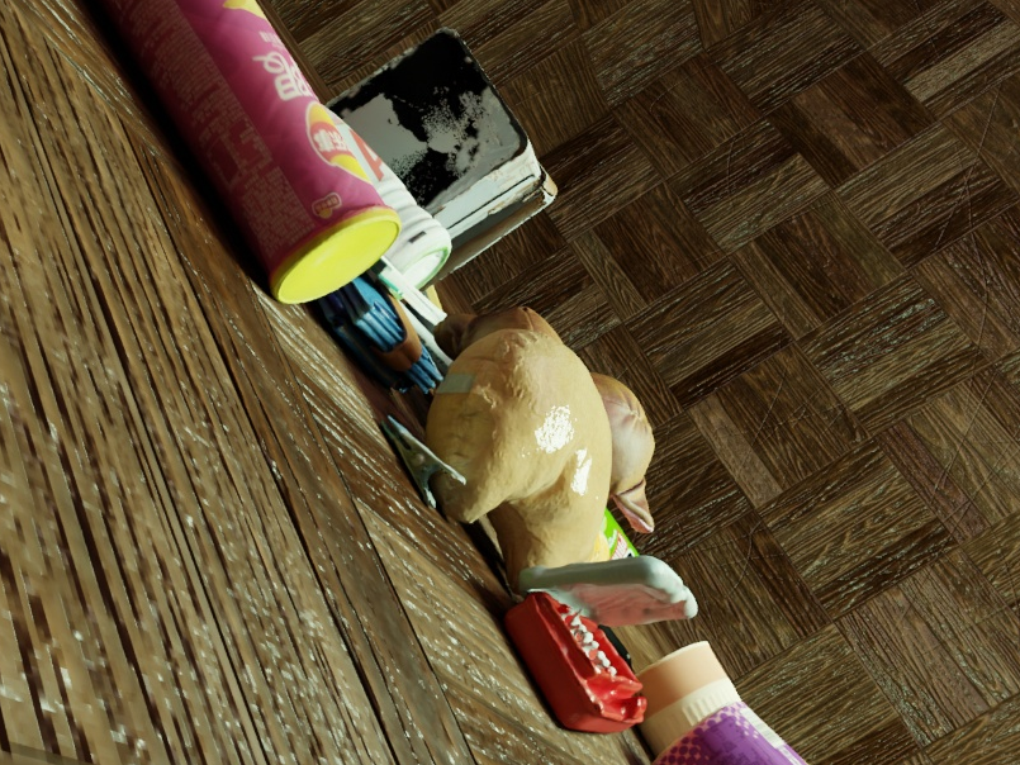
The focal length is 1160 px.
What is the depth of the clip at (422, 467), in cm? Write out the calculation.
Edge pixels: (389, 415), (455, 480)
Real span ~ 5.0 cm
Span in pixels = sqrt((455 - 389)**2 + (480 - 415)**2) = 93 px
Depth = focal length * real span / span in pixels = 1160 * 5.0 / 93 = 62.4 cm
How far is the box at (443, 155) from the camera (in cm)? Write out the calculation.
Edge pixels: (385, 64), (501, 239)
Real span ~ 17.3 cm
Span in pixels = sqrt((501 - 385)**2 + (239 - 64)**2) = 210 px
Depth = focal length * real span / span in pixels = 1160 * 17.3 / 210 = 95.6 cm
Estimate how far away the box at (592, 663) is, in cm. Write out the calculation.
Edge pixels: (505, 615), (695, 615)
Real span ~ 11.2 cm
Span in pixels = 695 - 505 = 190 px
Depth = focal length * real span / span in pixels = 1160 * 11.2 / 190 = 68.4 cm
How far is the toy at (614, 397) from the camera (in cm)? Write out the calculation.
Edge pixels: (440, 323), (654, 527)
Real span ~ 21.8 cm
Span in pixels = sqrt((654 - 440)**2 + (527 - 323)**2) = 296 px
Depth = focal length * real span / span in pixels = 1160 * 21.8 / 296 = 85.4 cm
